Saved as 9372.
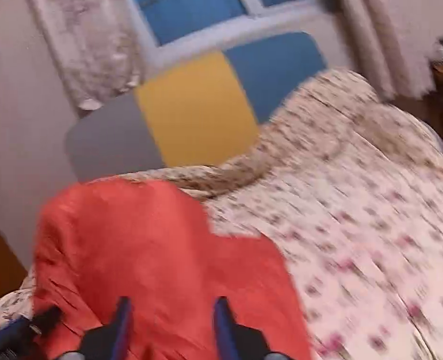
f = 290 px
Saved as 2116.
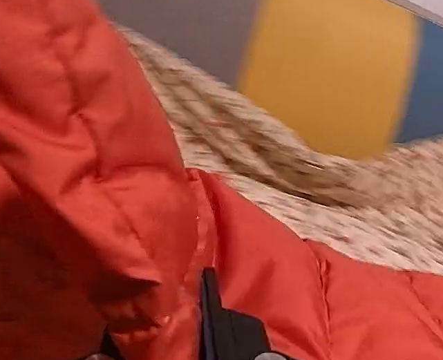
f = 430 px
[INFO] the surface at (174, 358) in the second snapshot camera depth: 8 centimetres
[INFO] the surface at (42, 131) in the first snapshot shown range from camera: 139 centimetres
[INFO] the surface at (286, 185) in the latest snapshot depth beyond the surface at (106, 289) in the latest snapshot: 87 centimetres
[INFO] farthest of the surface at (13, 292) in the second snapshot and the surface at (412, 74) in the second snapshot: the surface at (412, 74) in the second snapshot
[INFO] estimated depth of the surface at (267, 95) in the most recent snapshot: 97 centimetres
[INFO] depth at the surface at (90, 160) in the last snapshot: 8 centimetres
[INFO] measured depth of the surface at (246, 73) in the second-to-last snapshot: 111 centimetres
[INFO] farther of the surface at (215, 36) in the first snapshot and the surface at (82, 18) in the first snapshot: the surface at (215, 36) in the first snapshot
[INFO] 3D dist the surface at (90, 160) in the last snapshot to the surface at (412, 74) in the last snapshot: 106 centimetres
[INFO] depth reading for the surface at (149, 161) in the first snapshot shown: 113 centimetres
